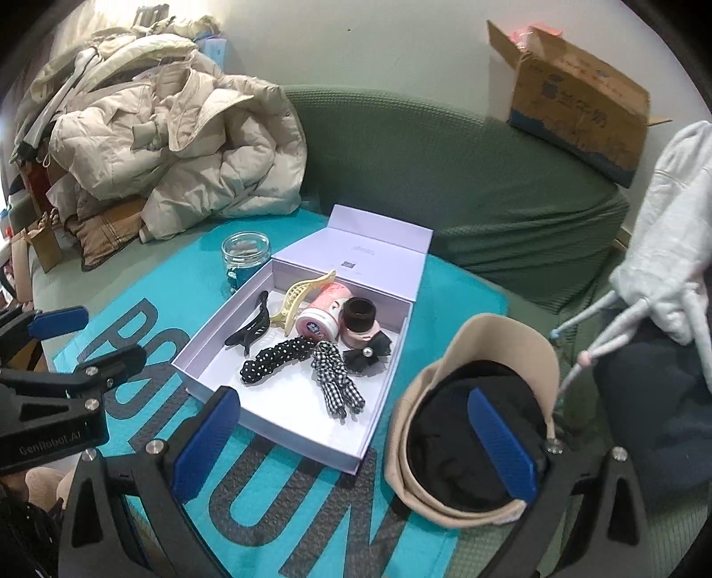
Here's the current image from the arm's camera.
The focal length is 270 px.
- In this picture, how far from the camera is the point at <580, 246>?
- The point at <580, 246> sits about 404 millimeters away.
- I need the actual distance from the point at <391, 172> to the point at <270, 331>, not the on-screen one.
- 407 millimeters
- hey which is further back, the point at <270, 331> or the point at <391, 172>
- It would be the point at <391, 172>.
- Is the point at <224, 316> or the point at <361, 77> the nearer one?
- That would be the point at <224, 316>.
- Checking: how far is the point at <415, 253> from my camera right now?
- About 536 millimeters from the camera.
